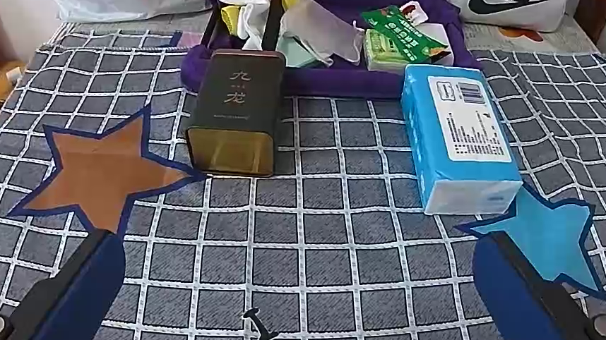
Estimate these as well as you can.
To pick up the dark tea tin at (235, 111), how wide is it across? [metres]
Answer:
0.079 m
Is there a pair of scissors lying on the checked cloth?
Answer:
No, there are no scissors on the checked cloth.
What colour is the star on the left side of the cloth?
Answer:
Orange-brown with a dark blue outline
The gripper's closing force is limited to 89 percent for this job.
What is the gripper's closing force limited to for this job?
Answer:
The closing force is limited to 89 percent.
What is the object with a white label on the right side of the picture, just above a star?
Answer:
A wrapped pack of tissues
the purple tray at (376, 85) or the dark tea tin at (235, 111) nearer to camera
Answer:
the dark tea tin
